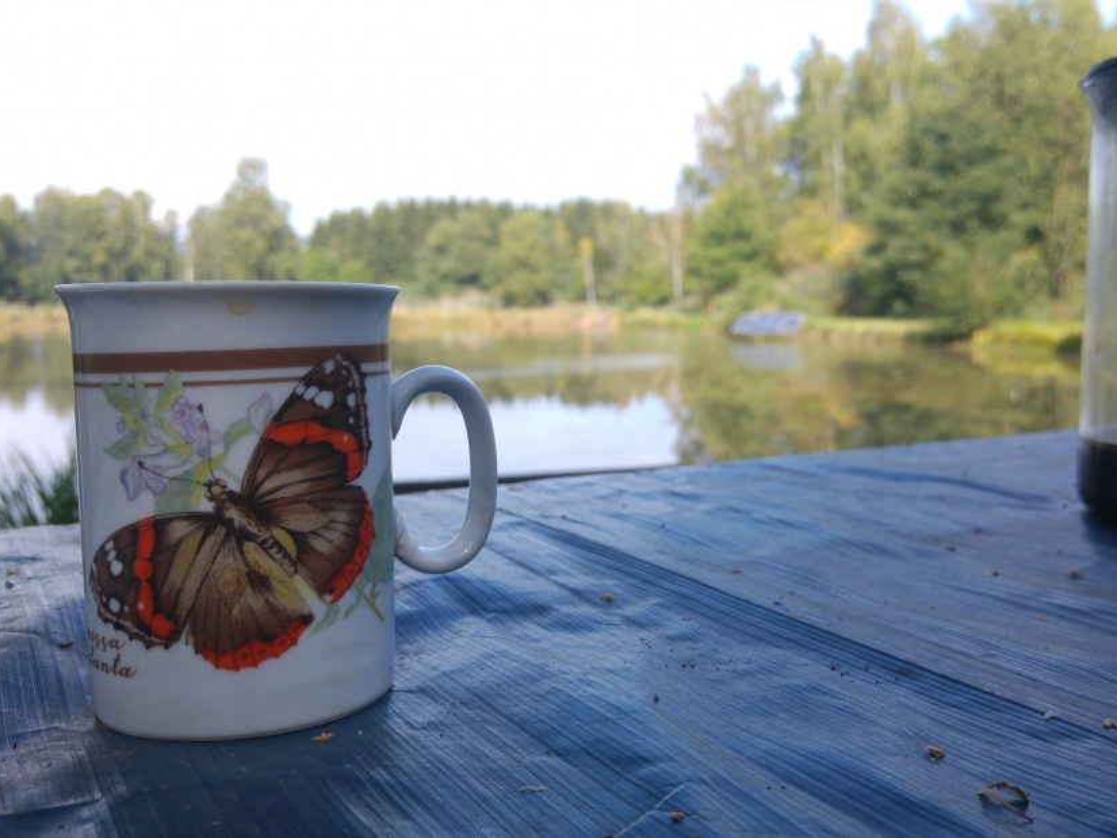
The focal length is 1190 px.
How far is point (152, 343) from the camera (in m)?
0.254
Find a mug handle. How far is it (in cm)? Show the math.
Position in the image: (475, 459)
Opposite edges: (447, 367), (455, 569)
Apparent size = √((455 − 447)² + (569 − 367)²) = 202 px
True size ≈ 5.0 cm
Distance = focal length × true size / apparent size = 1190 × 5.0 / 202 = 29.5 cm
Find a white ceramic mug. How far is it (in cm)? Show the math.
Position in the image: (247, 500)
Opposite edges: (238, 733), (256, 282)
Apparent size = √((256 − 238)² + (733 − 282)²) = 451 px
True size ≈ 9.8 cm
Distance = focal length × true size / apparent size = 1190 × 9.8 / 451 = 25.9 cm
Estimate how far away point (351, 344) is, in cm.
26.8
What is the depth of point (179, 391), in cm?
25.4
